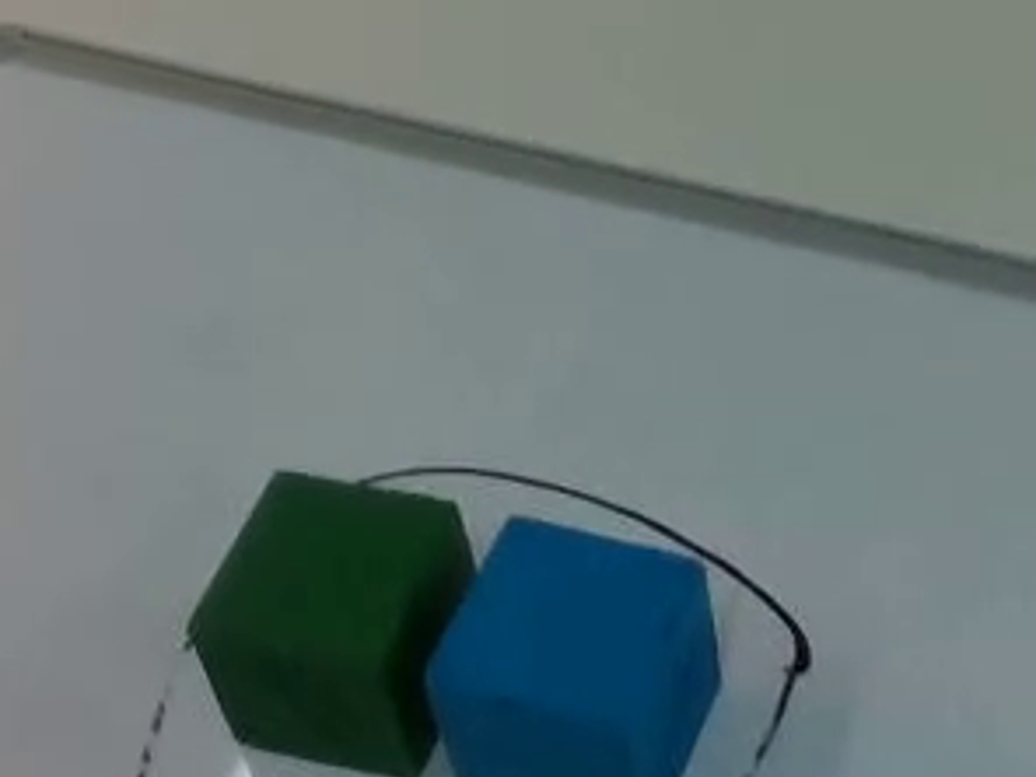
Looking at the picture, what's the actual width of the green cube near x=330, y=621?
54 millimetres
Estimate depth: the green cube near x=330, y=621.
482 millimetres
